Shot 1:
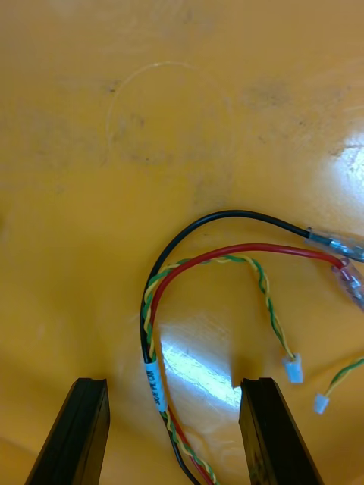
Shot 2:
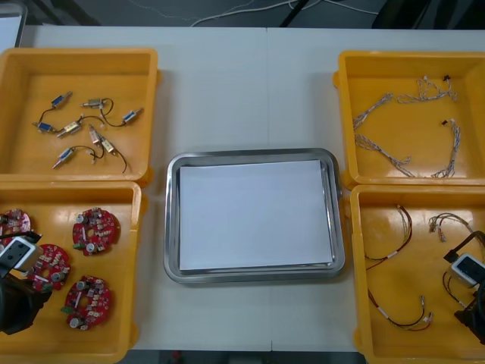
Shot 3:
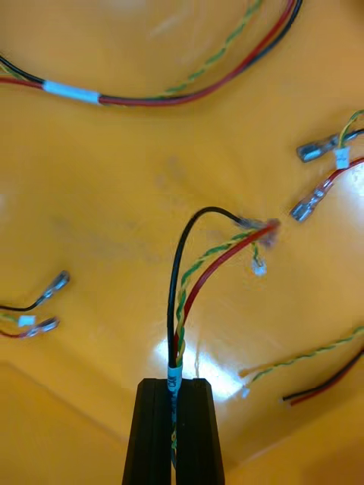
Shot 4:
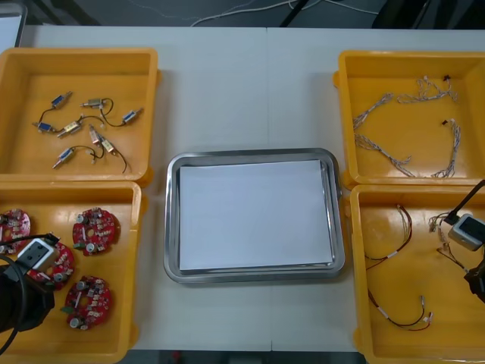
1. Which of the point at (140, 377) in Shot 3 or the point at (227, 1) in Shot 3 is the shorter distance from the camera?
point at (227, 1) in Shot 3
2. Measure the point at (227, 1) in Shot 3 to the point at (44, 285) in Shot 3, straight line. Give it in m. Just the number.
0.156
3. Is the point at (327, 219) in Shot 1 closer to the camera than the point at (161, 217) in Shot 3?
Yes.
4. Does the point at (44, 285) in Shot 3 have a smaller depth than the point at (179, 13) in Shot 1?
No.
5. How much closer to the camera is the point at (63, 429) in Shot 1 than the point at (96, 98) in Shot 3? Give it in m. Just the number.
0.042
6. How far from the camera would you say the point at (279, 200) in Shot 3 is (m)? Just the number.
0.138
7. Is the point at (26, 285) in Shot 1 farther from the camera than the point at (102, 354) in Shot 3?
No.
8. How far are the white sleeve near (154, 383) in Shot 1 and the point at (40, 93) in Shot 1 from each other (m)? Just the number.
0.090
